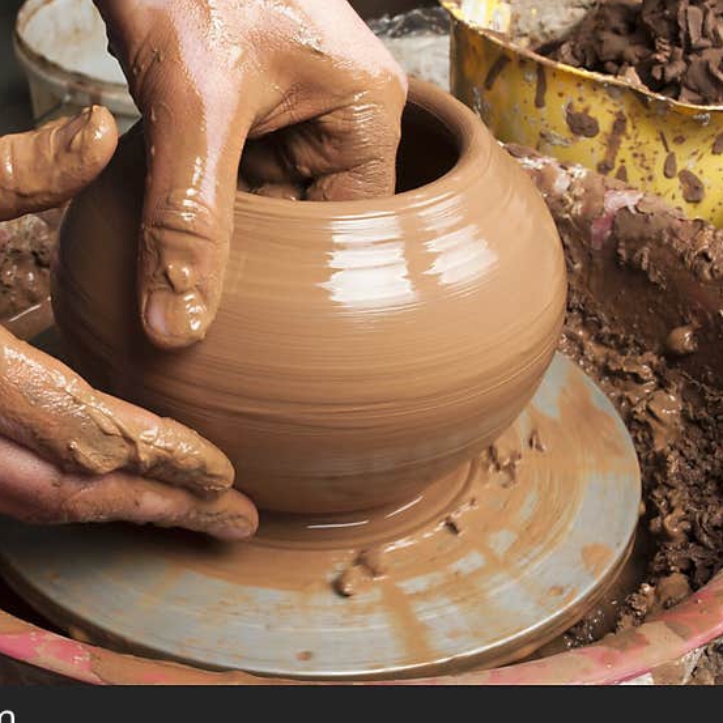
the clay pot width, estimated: 16.8 centimeters
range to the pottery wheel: 65.6 centimeters
